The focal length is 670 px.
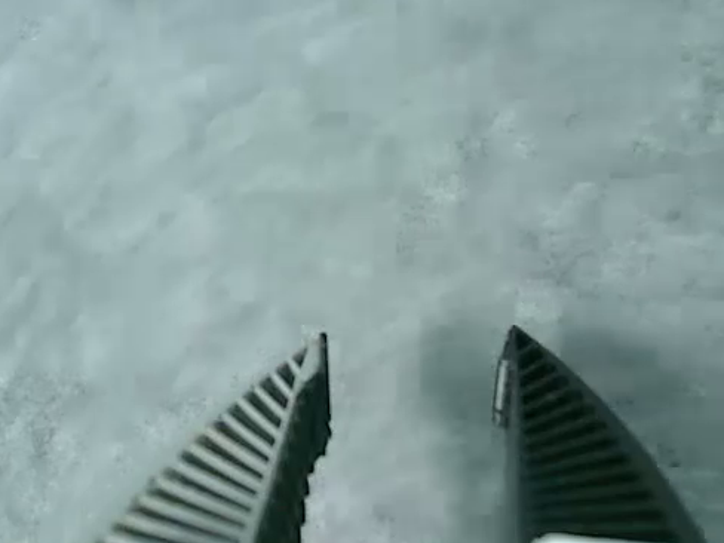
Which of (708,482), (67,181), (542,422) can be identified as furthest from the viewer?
(67,181)

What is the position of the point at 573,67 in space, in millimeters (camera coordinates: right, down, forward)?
(44, -43, 140)

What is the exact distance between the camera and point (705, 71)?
13.3 cm

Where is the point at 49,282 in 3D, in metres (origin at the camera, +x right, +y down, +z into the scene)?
(-0.076, 0.003, 0.168)

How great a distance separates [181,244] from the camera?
158 mm

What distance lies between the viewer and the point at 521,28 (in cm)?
14.4

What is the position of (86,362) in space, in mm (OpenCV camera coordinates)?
(-66, 22, 164)

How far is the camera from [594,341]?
133mm

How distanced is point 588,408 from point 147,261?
0.106 meters

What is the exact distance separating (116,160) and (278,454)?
0.332 ft

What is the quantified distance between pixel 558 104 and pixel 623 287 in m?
0.040

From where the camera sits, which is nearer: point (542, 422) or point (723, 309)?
point (542, 422)

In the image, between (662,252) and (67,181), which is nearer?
(662,252)

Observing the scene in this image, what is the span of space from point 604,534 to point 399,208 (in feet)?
0.268

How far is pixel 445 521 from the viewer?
13.8 cm

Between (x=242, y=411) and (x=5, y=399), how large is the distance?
0.313 ft

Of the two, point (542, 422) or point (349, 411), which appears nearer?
point (542, 422)

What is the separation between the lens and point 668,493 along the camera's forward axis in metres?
0.085

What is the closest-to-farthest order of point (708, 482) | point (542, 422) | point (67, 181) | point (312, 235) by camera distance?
point (542, 422), point (708, 482), point (312, 235), point (67, 181)

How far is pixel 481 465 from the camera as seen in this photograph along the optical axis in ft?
0.448

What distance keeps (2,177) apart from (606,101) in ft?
0.484

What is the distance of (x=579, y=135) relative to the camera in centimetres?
13.8

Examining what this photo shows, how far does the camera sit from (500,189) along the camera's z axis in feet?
0.461
